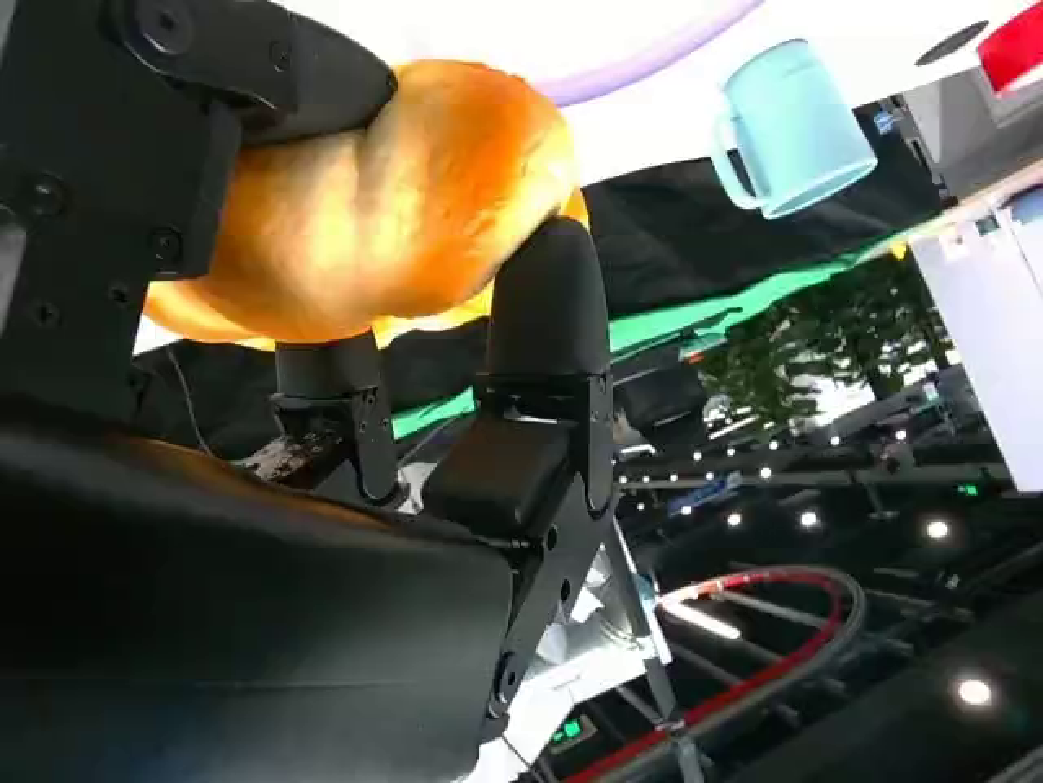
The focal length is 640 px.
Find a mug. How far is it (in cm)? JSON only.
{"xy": [805, 147], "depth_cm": 42.1}
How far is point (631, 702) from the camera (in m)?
4.218
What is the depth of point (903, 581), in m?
4.542
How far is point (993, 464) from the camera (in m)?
4.338
